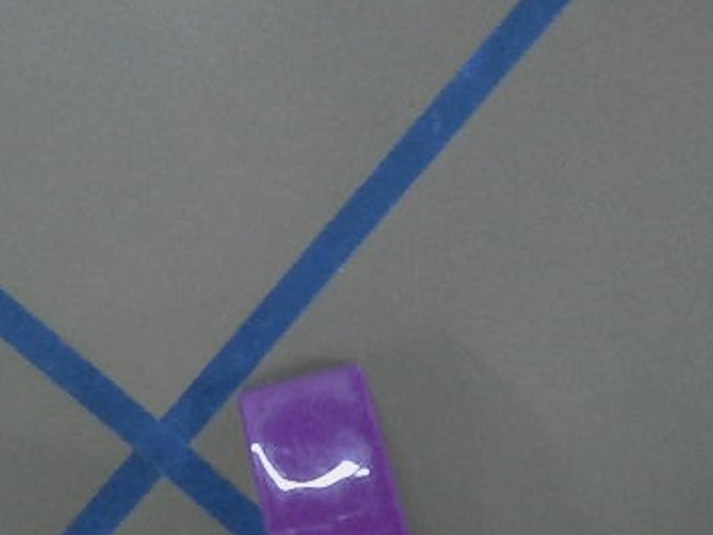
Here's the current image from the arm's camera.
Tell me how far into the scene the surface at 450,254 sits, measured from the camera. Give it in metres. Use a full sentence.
Measured from the camera, the surface at 450,254 is 0.239 m away.
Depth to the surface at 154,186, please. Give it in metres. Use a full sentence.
The distance from the camera to the surface at 154,186 is 0.235 m.
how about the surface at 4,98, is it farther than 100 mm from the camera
yes
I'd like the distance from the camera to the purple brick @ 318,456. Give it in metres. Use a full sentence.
The distance between the lens and the purple brick @ 318,456 is 0.209 m.
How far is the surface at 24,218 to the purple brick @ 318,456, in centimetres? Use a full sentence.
The segment joining the surface at 24,218 and the purple brick @ 318,456 has a length of 9.8 cm.
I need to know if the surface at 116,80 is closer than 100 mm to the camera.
no
